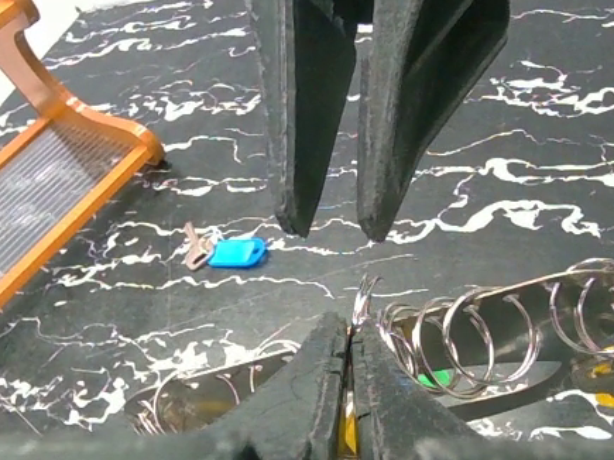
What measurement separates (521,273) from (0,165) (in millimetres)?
508

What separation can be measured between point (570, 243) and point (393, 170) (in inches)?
9.81

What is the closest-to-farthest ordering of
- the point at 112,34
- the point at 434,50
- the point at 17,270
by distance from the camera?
the point at 434,50, the point at 17,270, the point at 112,34

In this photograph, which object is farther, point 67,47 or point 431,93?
point 67,47

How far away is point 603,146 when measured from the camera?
38.0 cm

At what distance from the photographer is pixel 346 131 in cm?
48.3

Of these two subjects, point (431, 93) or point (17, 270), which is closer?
point (431, 93)

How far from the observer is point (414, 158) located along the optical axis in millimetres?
140

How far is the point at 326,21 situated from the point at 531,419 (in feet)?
0.71

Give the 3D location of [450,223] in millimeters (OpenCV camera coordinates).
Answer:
(92, -4, 383)

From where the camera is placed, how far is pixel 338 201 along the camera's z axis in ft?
1.43

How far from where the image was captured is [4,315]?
489 mm

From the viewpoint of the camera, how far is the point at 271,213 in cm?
45.3

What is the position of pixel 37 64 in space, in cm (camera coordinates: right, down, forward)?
(-23.2, -14.3, 55.3)

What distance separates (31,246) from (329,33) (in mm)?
435

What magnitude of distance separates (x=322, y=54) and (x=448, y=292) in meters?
0.23

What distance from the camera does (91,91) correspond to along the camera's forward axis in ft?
2.29

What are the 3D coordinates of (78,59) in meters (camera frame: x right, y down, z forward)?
(-0.273, -0.204, 0.767)

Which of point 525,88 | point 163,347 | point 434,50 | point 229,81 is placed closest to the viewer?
point 434,50

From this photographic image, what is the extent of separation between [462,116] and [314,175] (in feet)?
1.06

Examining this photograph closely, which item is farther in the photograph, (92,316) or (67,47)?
(67,47)

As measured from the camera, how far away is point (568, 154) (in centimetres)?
38.6

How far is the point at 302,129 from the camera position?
0.15 m
